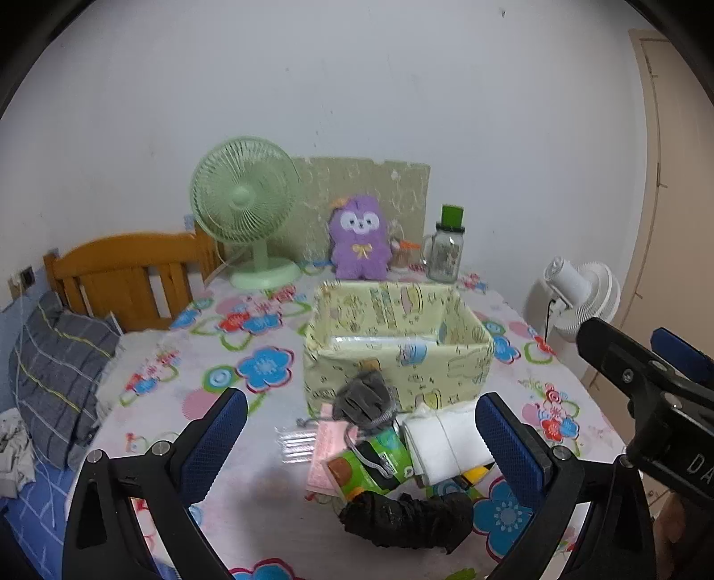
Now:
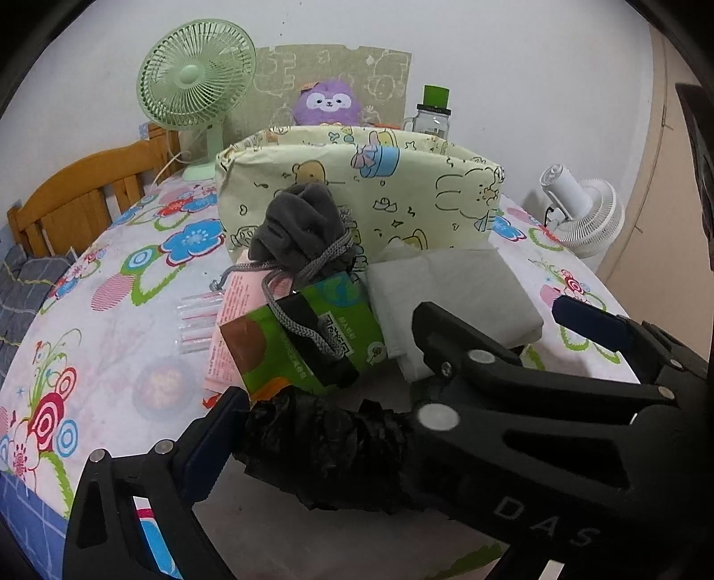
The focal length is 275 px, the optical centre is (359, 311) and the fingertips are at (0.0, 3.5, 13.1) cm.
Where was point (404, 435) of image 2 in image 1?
[424, 513]
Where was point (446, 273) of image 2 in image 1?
[448, 427]
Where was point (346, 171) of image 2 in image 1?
[393, 361]
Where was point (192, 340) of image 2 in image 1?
[292, 460]
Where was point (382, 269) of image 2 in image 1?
[413, 425]
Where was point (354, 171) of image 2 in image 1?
[398, 362]
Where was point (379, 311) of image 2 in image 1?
[411, 450]
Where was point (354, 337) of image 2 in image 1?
[398, 465]
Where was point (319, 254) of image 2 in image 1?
[377, 417]
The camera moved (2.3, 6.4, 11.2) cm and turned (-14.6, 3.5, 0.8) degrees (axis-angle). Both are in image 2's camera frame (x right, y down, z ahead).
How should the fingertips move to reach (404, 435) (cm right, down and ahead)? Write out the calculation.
Same point in image 1: (424, 513)
Lens distortion: too large to triangulate
Depth by eye: about 8.5 cm
Right of the camera: about 1.5 cm
Down from the camera: about 4.1 cm
From the fingertips = (right, down, depth) - fingertips = (1.5, 4.1, 8.5) - (0.0, 3.5, 13.1) = (1.5, 0.6, -4.6) cm
If I closed now, would that point be between the fingertips? maybe
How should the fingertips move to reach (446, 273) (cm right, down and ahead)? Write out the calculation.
Same point in image 1: (448, 427)
Lens distortion: too large to triangulate
Depth by eye: about 13.7 cm
Right of the camera: about 4.5 cm
Down from the camera: about -2.0 cm
From the fingertips = (right, down, depth) - fingertips = (4.5, -2.0, 13.7) - (0.0, 3.5, 13.1) = (4.5, -5.5, 0.6) cm
If I closed now, would that point be between the fingertips? no
